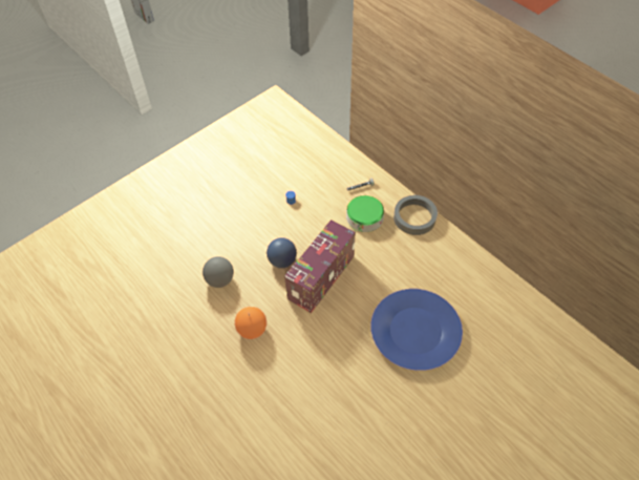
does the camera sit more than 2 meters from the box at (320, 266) nope
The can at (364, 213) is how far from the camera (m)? ~1.46 meters
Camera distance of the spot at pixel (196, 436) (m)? ~1.22 meters
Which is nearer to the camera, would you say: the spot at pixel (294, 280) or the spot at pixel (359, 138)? the spot at pixel (294, 280)
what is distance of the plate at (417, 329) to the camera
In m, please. ~1.33 meters
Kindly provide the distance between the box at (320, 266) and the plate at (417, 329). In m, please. ~0.23 meters
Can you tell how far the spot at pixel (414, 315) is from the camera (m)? ~1.35 meters
